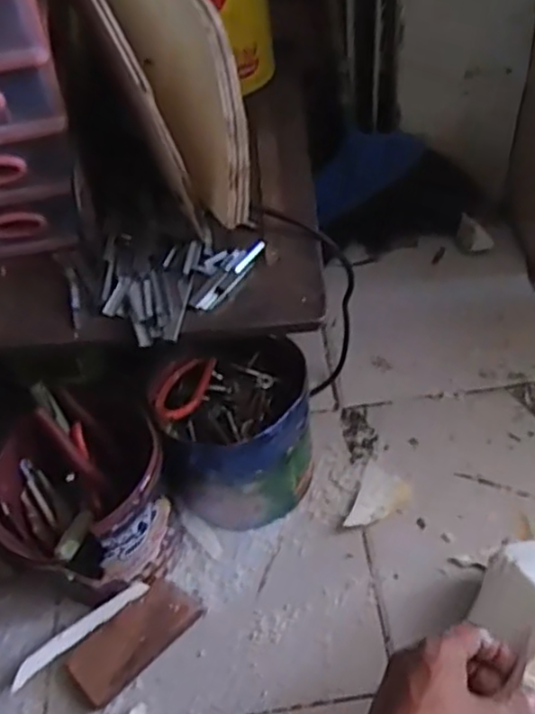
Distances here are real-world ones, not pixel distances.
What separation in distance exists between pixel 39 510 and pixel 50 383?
0.380 ft

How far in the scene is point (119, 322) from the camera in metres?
0.57

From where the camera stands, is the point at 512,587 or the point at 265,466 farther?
the point at 265,466

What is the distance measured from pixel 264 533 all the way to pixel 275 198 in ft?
1.08

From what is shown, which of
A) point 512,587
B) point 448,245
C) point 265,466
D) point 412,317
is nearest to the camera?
point 512,587

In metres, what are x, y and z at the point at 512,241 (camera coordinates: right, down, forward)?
(0.343, -0.161, 0.936)

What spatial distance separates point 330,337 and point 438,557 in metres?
0.30

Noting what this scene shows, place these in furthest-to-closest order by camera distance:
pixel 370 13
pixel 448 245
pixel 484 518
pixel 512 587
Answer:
pixel 448 245, pixel 370 13, pixel 484 518, pixel 512 587

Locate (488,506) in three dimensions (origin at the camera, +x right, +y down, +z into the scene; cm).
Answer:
(22.4, 15.1, 69.2)

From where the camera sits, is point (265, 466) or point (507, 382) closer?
point (265, 466)

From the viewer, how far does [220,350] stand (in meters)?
0.69

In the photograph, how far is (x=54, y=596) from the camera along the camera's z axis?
2.177ft

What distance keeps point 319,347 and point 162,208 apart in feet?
0.95

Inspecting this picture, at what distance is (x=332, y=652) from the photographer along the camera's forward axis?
614 millimetres

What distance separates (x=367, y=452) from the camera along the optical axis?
741 mm

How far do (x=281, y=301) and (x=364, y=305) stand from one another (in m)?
0.32

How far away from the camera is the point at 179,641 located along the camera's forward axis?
0.63 metres

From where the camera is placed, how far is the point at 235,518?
2.217 ft

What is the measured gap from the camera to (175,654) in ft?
2.05

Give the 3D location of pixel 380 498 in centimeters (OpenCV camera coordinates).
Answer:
(11.5, 14.3, 70.0)

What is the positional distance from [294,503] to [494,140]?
559 mm

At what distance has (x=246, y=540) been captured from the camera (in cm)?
68.8

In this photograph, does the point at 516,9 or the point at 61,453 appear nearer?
the point at 61,453
